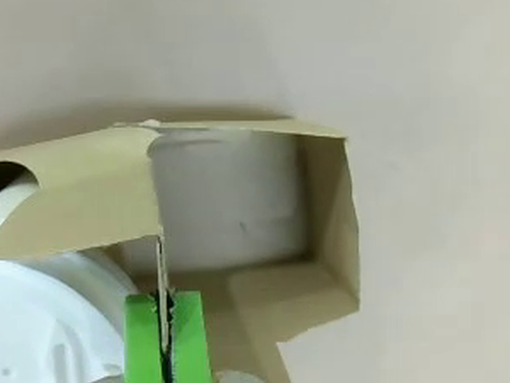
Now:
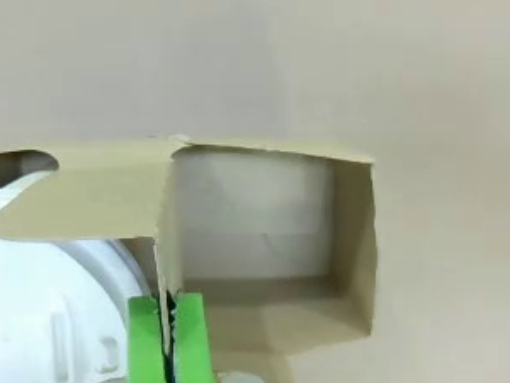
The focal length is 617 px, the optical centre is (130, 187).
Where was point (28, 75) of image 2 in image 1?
[380, 192]
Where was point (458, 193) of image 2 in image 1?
out of view
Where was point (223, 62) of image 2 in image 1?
out of view
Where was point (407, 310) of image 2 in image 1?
out of view
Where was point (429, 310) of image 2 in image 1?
out of view
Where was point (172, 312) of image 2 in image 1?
on the gripper
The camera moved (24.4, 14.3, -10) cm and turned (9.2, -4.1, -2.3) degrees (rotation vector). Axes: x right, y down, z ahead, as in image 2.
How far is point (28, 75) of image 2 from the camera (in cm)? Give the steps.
Match in image 1: (380, 192)
Lens distortion: too large to triangulate
Depth ≈ 42.9 cm
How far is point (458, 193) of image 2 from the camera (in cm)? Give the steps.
Match in image 1: out of view, so can't triangulate
Depth ≈ 40.3 cm
